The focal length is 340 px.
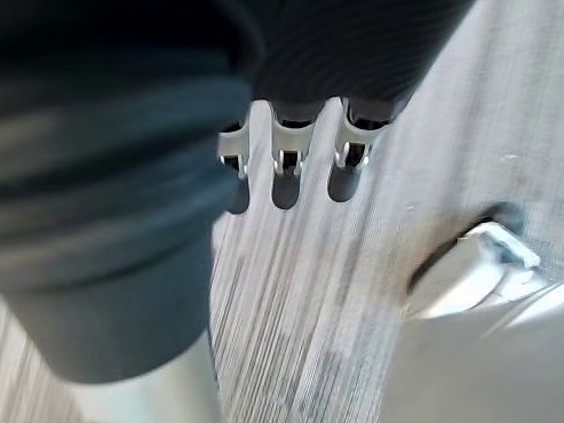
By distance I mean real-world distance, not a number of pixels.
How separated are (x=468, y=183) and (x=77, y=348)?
1.946 ft

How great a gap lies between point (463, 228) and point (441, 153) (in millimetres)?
122

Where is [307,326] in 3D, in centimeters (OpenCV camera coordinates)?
(4.5, 21.0, 62.2)

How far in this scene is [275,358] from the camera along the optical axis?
638 mm

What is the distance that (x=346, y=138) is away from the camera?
144 mm

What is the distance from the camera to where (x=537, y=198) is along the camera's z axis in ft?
1.704

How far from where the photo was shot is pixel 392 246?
0.582 metres

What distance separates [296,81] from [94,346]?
0.066 meters

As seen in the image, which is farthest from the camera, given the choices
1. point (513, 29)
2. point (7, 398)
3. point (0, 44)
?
point (7, 398)

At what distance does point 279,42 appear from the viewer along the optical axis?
6.5 centimetres

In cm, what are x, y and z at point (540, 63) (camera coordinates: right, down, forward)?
(37.1, -21.2, 53.8)

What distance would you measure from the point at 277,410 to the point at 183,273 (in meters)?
0.662

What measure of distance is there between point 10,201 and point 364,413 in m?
0.645

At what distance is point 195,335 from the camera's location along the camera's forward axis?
0.233 ft

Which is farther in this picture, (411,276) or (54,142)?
(411,276)

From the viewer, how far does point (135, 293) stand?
0.059 meters

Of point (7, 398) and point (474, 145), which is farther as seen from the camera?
point (7, 398)

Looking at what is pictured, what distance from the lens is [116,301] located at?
0.190ft

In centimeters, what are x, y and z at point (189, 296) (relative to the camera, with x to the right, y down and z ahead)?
(-1.8, 1.7, 6.7)

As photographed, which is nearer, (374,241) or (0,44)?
(0,44)

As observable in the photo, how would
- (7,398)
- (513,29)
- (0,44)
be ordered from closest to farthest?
(0,44) < (513,29) < (7,398)

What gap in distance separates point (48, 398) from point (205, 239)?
113.0 centimetres

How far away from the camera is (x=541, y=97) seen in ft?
1.748
